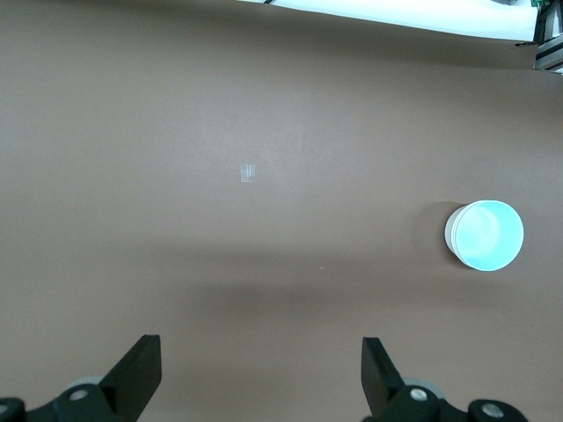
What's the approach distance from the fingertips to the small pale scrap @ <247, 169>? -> Close to 43.0 cm.
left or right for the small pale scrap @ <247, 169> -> The small pale scrap @ <247, 169>? left.
